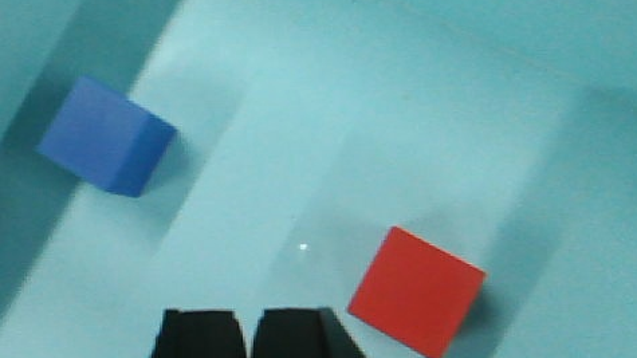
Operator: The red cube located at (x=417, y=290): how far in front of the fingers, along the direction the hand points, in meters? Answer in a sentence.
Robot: Counting only the direction the gripper points, the red cube located at (x=417, y=290) is ahead of the jaw tips by 0.096 meters.
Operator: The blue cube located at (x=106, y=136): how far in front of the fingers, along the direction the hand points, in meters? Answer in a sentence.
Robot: Counting only the direction the gripper points, the blue cube located at (x=106, y=136) is ahead of the jaw tips by 0.159 meters.
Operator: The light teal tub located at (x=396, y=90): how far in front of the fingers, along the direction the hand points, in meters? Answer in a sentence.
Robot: Counting only the direction the gripper points, the light teal tub located at (x=396, y=90) is ahead of the jaw tips by 0.179 meters.
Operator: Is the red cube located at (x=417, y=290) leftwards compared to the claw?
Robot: no
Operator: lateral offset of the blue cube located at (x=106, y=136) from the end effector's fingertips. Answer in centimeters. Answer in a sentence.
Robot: For the fingers to line up with the blue cube located at (x=106, y=136), the hand should shift 5.6 centimeters left.
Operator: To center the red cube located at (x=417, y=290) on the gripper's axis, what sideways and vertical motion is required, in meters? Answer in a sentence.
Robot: Aligning the claw with the red cube located at (x=417, y=290) in the end effector's frame takes 0.060 meters right and 0.048 meters down.
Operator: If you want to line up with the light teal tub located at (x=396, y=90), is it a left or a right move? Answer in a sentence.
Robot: Measured against the claw, the light teal tub located at (x=396, y=90) lies right.
